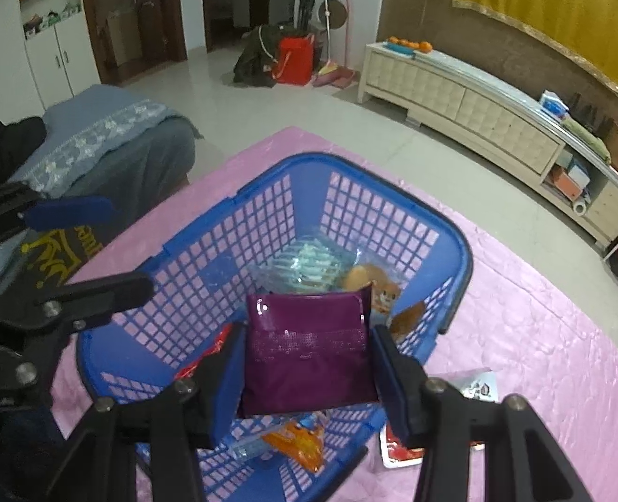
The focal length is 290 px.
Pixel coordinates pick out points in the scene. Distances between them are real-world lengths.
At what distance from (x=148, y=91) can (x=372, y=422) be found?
2147 mm

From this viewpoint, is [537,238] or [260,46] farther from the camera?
[260,46]

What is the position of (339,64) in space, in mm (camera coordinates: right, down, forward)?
(188, -1187, 1549)

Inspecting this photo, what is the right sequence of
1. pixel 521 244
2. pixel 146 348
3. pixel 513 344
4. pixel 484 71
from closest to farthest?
pixel 146 348
pixel 513 344
pixel 521 244
pixel 484 71

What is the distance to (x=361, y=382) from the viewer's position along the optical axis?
0.110m

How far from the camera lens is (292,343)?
0.381 feet

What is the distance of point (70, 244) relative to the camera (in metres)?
0.422

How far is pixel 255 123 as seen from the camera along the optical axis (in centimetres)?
122.2

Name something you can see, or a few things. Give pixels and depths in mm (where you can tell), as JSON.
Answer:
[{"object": "blue mesh basket", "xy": [407, 215]}, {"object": "purple packet", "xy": [308, 351], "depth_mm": 115}]

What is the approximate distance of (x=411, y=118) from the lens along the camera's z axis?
4.141 feet

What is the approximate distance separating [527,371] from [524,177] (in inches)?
47.20

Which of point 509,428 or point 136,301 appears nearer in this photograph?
point 509,428

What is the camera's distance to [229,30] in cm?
233.4

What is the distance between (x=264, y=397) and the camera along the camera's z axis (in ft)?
0.346

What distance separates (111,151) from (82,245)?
0.198m

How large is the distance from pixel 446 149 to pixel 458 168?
0.458ft

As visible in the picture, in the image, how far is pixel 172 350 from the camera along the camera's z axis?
0.229 meters

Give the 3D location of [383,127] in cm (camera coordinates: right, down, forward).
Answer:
(34.8, -58.2, 124.2)
